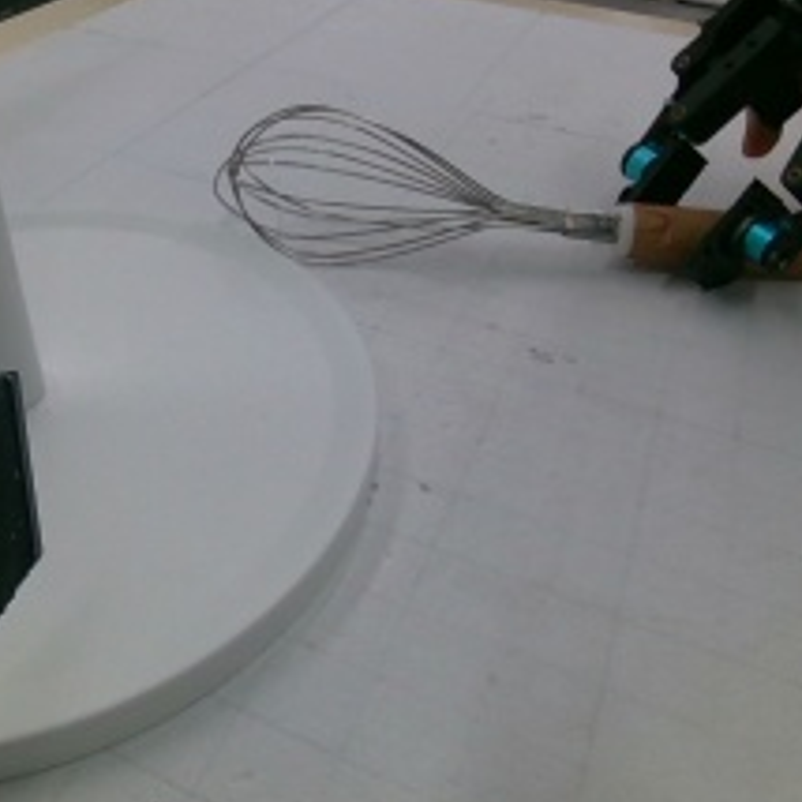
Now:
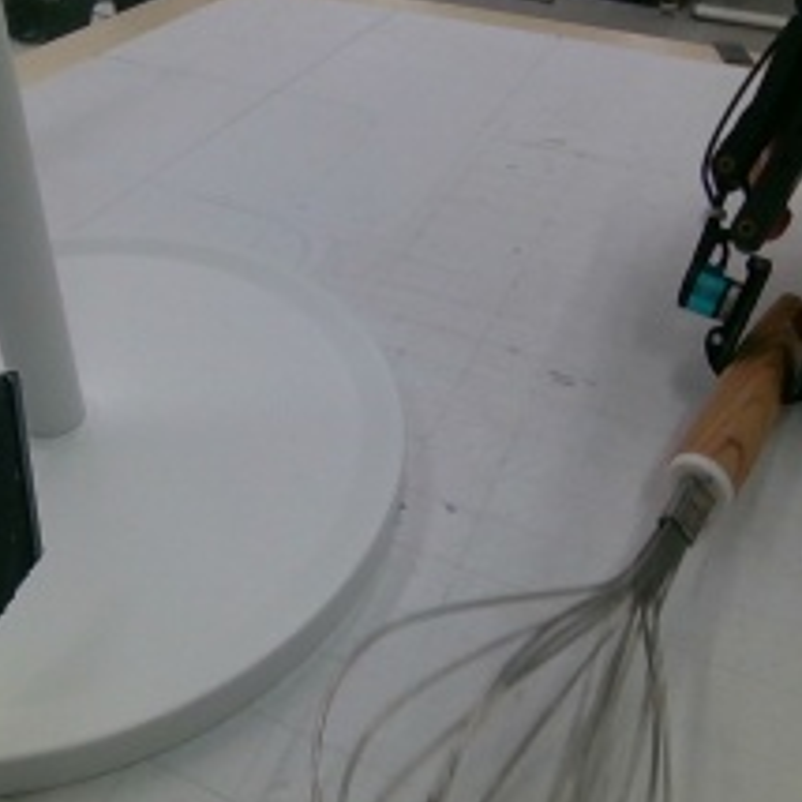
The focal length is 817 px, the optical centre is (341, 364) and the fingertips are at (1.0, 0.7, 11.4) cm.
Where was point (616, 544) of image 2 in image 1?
[595, 525]
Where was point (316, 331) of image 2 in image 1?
[288, 306]
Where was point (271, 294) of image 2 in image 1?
[242, 268]
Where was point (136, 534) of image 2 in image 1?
[100, 516]
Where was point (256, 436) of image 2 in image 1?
[225, 415]
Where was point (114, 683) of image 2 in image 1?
[74, 670]
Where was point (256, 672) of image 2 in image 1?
[220, 658]
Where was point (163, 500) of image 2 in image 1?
[127, 481]
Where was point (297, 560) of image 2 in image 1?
[265, 542]
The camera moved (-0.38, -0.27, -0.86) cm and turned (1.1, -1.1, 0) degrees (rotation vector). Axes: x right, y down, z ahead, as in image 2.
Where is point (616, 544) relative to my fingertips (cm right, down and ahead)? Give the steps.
In image 1: (595, 525)
Lens distortion: small
With the camera's turn undone = (595, 525) rotated by (-1.1, 1.1, 0) degrees = (613, 542)
Disparity in x = 613 - 616 = -3 px, too small to triangulate
Depth ≈ 22.5 cm
Right of the camera = (x - centre x) × depth / focal length = (616 - 341) × 22.5 / 817 = 7.6 cm
Down from the camera = (y - centre y) × depth / focal length = (544 - 364) × 22.5 / 817 = 5.0 cm
Offset = (right, down, depth) - fingertips = (7.6, 5.0, 22.5) - (1.0, 0.7, 11.4) = (6.6, 4.3, 11.1) cm
Is that point where the fingertips would close? no
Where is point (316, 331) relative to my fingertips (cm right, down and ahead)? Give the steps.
In image 1: (288, 306)
Lens distortion: small
With the camera's turn undone = (288, 306) rotated by (-1.1, 1.1, 0) degrees = (304, 322)
Disparity in x = 304 - 316 = -12 px
Pixels from centre = 304 - 341 = -37 px
Depth = (focal length × move right - pixels from centre × move ahead) / disparity = (817 × (-0.38) - (-37) × (-0.86)) / (-12) = (-310.46 - 31.82) / (-12) = -342.28 / (-12) = 28.5 cm
Right of the camera = (x - centre x) × depth / focal length = (316 - 341) × 28.5 / 817 = -0.9 cm
Down from the camera = (y - centre y) × depth / focal length = (331 - 364) × 28.5 / 817 = -1.2 cm
Offset = (right, down, depth) - fingertips = (-0.9, -1.2, 28.5) - (1.0, 0.7, 11.4) = (-1.9, -1.9, 17.1) cm
Is that point where the fingertips would close? no
